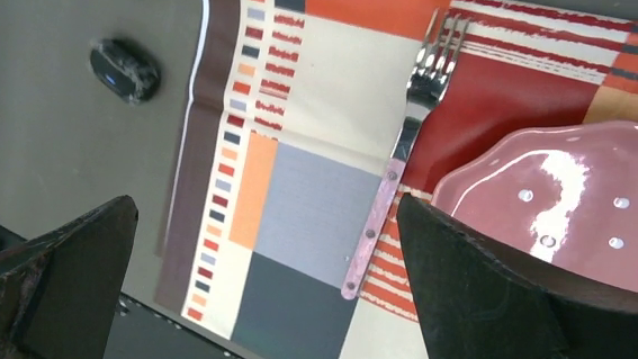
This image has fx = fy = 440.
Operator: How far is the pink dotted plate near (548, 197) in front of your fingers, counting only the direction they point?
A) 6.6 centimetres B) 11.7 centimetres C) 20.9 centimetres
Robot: A) 6.6 centimetres
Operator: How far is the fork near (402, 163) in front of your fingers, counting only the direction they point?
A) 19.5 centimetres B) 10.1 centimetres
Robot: B) 10.1 centimetres
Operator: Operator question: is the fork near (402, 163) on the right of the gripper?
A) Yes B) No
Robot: A) Yes
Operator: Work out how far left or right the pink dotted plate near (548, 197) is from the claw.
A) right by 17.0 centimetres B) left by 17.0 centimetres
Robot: A) right by 17.0 centimetres
